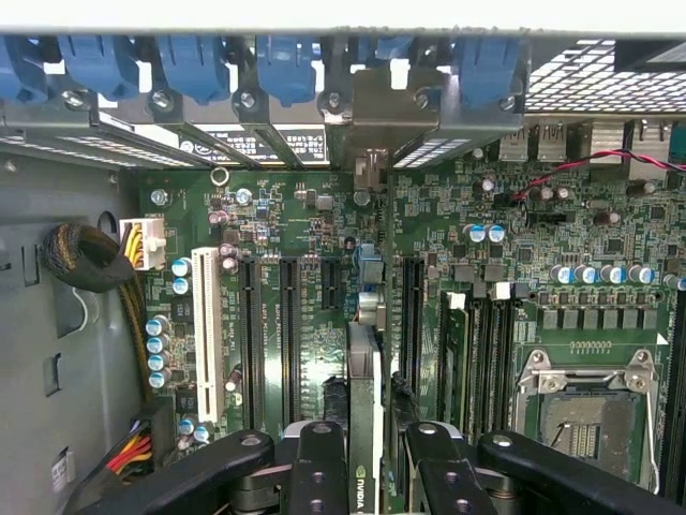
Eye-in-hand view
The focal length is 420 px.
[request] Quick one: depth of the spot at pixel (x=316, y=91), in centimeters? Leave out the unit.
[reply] 9.7
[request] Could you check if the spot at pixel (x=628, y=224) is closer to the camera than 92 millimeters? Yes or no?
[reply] no
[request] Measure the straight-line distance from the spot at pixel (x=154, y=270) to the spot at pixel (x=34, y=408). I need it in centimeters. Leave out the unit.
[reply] 8.1
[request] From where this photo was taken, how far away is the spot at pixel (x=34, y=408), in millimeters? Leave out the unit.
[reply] 148
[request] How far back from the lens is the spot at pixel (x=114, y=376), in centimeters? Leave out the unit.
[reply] 19.7
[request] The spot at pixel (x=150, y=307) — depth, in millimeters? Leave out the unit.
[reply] 213
